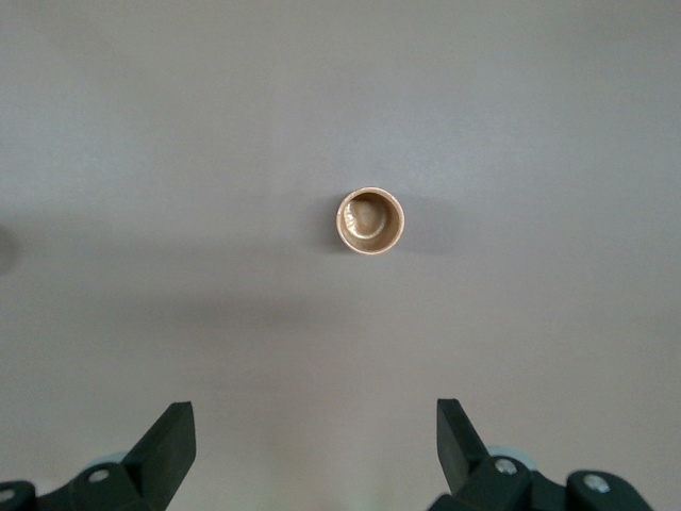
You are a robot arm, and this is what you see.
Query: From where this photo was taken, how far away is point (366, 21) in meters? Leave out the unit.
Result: 0.574
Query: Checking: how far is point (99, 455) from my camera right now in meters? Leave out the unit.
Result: 0.685
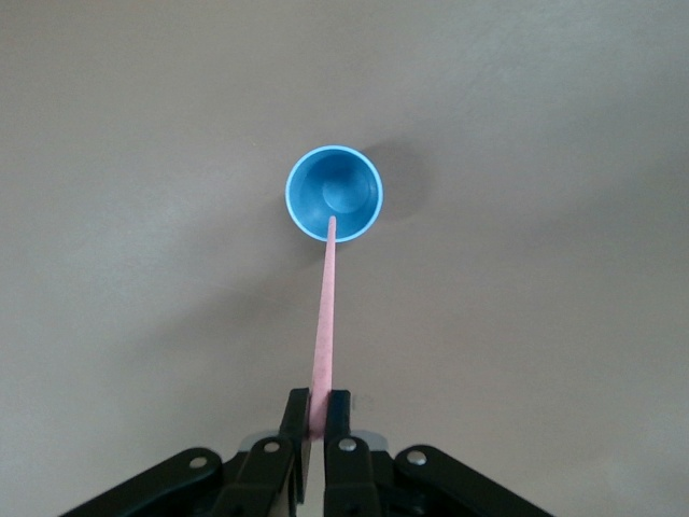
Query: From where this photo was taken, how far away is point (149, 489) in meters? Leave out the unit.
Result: 0.098
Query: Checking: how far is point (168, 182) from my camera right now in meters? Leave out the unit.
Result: 0.457
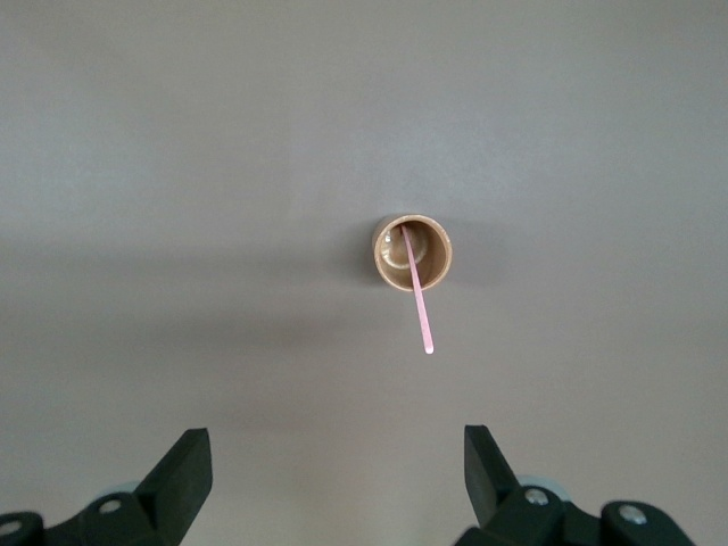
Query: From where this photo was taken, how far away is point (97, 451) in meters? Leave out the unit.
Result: 0.634
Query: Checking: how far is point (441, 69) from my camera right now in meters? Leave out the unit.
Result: 0.545
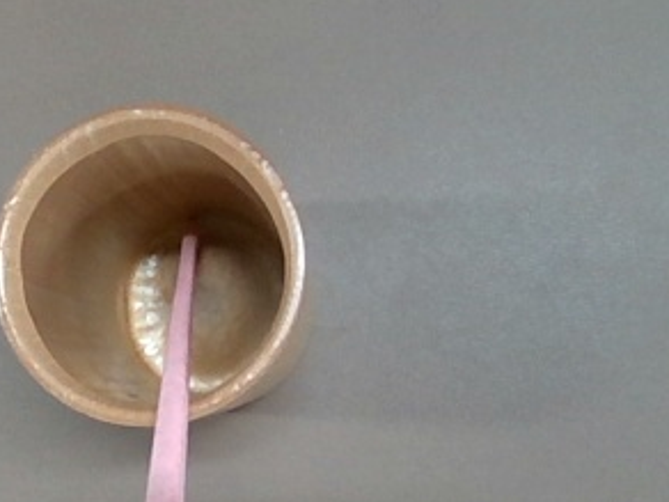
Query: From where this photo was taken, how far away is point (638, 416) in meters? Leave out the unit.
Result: 0.334
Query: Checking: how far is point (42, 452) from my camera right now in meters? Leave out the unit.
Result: 0.333
